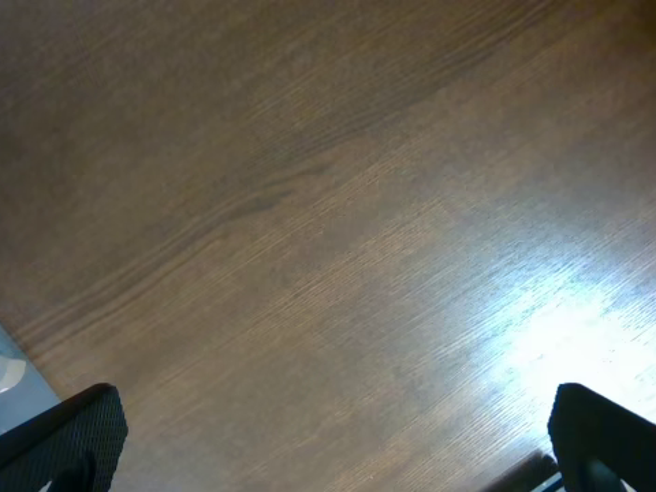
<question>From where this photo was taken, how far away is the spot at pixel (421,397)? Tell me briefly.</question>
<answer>Close to 38.0 centimetres.</answer>
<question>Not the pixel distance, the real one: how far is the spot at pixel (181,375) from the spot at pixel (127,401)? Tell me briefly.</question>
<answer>Roughly 4.9 centimetres.</answer>
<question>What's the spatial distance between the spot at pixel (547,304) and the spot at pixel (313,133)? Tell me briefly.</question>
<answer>Roughly 24.8 centimetres.</answer>
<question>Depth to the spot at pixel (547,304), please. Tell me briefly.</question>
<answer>About 38.1 centimetres from the camera.</answer>
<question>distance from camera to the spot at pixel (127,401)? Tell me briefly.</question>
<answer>Close to 36.7 centimetres.</answer>
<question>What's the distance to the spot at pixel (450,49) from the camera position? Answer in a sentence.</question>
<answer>It's roughly 36.5 centimetres from the lens.</answer>
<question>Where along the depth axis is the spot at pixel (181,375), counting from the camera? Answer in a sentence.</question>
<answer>The depth is 36.8 centimetres.</answer>
